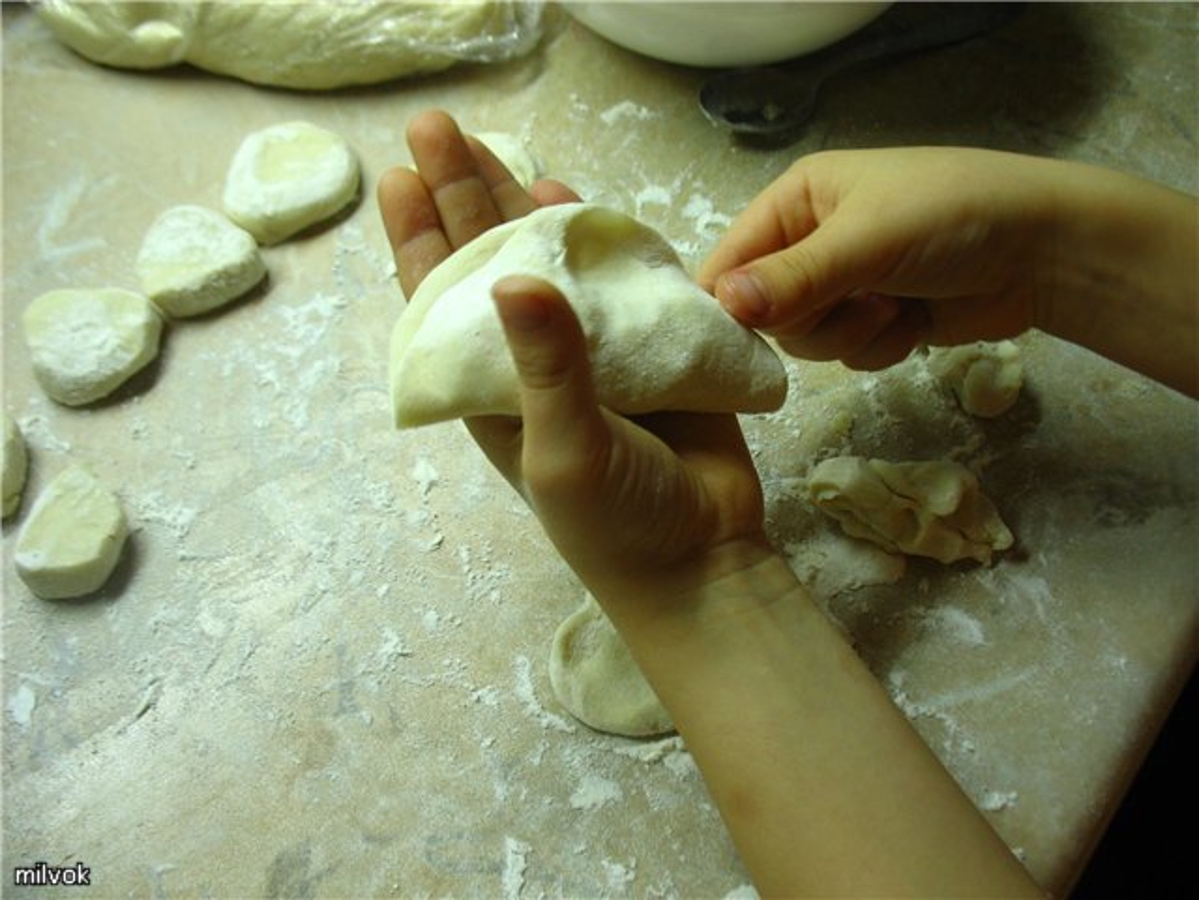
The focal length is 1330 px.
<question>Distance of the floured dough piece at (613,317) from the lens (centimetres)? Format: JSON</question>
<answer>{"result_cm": 35}</answer>
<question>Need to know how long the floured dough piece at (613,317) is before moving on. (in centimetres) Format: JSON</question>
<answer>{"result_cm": 10}</answer>
